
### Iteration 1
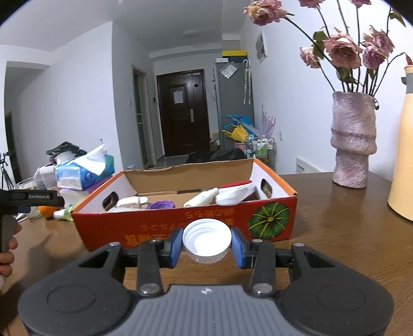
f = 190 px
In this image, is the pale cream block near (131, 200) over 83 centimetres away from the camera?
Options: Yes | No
No
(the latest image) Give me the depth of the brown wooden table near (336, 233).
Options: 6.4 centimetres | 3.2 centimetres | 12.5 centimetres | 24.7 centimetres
24.7 centimetres

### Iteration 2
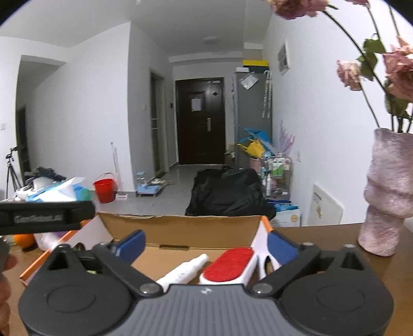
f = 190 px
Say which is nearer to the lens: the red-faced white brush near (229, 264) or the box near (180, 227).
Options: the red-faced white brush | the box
the red-faced white brush
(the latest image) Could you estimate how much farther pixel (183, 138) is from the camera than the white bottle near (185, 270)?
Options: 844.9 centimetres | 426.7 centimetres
426.7 centimetres
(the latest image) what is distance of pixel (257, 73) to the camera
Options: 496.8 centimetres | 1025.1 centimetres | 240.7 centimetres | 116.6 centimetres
240.7 centimetres
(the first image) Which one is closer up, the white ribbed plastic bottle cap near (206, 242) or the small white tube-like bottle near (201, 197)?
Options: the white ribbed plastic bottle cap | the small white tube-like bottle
the white ribbed plastic bottle cap
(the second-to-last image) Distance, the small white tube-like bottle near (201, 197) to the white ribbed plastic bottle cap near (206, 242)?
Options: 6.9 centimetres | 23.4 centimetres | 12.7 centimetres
23.4 centimetres
